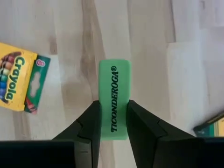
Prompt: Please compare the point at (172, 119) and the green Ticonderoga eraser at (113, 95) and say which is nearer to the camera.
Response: the green Ticonderoga eraser at (113, 95)

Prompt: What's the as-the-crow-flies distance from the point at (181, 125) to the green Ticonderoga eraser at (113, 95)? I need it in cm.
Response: 13.9 centimeters

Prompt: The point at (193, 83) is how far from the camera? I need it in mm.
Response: 197 millimeters

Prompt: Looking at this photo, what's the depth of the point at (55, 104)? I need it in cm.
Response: 18.0 centimeters

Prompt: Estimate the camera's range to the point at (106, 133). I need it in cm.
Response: 10.2 centimeters

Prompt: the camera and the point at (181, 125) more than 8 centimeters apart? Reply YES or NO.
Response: YES

